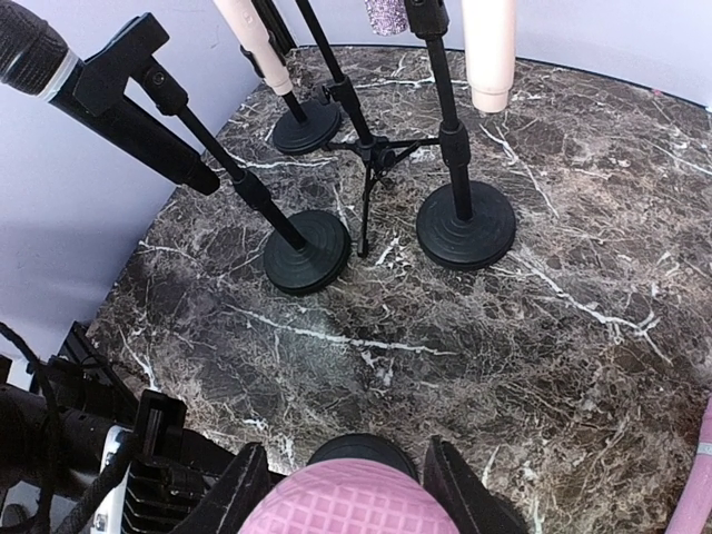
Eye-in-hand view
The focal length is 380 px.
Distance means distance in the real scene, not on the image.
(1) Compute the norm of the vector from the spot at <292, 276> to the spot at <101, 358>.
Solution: About 353 millimeters.
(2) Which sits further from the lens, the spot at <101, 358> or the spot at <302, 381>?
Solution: The spot at <101, 358>.
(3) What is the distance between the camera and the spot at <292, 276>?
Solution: About 429 millimeters.
